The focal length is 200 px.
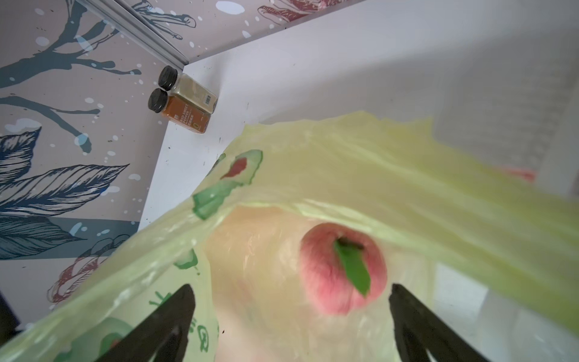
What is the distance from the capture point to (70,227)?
465mm

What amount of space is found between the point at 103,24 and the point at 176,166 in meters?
0.36

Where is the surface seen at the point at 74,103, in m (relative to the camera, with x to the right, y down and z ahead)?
(-0.486, -0.157, 0.454)

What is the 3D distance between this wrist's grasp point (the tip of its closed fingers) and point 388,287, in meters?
0.17

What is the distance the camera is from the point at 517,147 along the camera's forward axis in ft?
0.64

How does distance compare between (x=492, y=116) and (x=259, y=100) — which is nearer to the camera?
(x=492, y=116)

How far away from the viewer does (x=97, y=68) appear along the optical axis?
48.2 centimetres

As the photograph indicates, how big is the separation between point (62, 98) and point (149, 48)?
235 mm

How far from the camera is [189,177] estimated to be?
1.495 feet

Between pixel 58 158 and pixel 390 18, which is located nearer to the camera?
pixel 390 18

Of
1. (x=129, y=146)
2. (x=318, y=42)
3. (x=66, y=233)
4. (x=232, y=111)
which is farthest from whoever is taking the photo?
(x=129, y=146)

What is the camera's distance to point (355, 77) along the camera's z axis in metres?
0.30

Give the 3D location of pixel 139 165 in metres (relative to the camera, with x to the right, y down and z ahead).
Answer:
(-0.424, -0.035, 0.569)

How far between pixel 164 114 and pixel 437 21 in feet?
1.51

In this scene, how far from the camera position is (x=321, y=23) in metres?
0.36

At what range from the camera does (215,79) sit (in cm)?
49.0

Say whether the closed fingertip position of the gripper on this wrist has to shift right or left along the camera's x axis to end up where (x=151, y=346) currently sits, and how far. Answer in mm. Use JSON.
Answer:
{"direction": "left", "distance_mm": 49}

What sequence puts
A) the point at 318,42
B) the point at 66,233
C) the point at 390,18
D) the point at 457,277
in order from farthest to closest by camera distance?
the point at 66,233 > the point at 318,42 > the point at 390,18 > the point at 457,277

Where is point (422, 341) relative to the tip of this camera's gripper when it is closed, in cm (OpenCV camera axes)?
(4.5, 0.2, -2.5)

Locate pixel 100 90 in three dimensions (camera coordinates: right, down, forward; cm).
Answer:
(-45.8, -19.8, 48.9)

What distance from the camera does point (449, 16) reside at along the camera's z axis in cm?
25.6

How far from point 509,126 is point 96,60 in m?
0.76

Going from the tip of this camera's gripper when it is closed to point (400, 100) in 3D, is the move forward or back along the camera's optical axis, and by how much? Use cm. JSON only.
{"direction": "forward", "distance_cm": 16.8}

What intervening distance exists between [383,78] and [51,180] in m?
0.68

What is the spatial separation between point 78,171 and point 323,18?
2.016ft

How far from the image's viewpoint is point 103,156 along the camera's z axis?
505 millimetres

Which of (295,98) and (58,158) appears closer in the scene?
(295,98)
